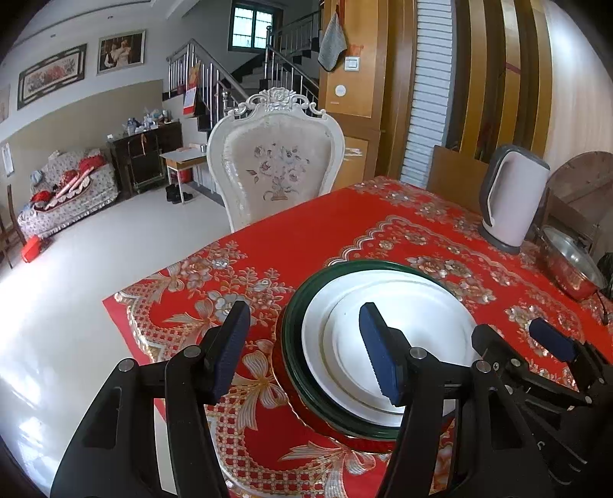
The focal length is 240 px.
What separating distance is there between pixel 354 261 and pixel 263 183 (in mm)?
635

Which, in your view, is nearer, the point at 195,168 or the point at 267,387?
the point at 267,387

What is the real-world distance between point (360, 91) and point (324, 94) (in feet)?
0.709

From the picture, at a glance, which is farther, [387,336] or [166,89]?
[166,89]

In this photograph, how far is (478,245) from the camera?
0.430 meters

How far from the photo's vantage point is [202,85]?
1.999 metres

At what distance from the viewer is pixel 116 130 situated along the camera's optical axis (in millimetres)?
2251

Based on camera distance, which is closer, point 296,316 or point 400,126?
point 296,316

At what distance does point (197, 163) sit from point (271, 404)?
233.0cm

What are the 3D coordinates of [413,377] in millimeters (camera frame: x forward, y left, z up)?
(66, -37, -43)

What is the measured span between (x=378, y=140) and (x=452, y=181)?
1.325 feet

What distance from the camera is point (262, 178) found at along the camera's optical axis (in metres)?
0.776

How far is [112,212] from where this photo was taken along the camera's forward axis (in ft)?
6.735

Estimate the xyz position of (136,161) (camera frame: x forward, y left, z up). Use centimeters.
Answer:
(222.8, 204.8, 110.2)

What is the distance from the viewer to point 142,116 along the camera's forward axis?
8.201ft

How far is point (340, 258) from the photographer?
14.43 inches

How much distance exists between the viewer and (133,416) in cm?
4.3

